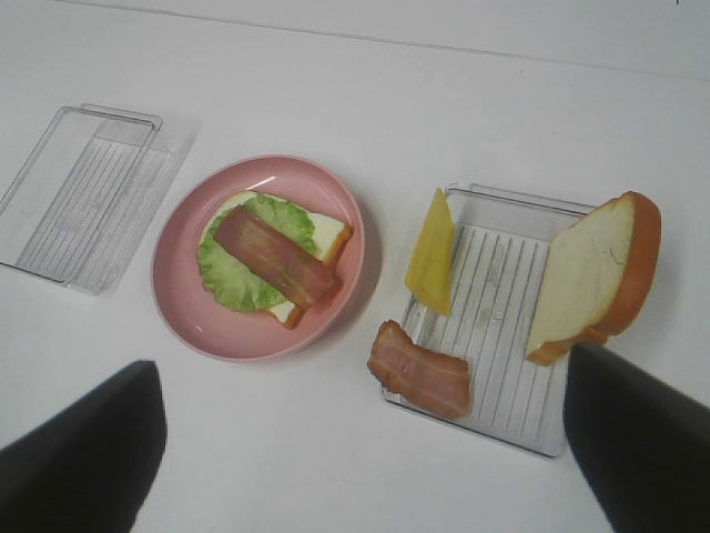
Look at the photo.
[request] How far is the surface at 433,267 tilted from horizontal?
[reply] 75°
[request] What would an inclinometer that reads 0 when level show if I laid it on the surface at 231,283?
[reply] 12°
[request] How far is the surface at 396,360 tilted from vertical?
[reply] 13°
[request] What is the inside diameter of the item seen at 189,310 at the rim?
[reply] 19.8 centimetres
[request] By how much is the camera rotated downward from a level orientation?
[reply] 64°
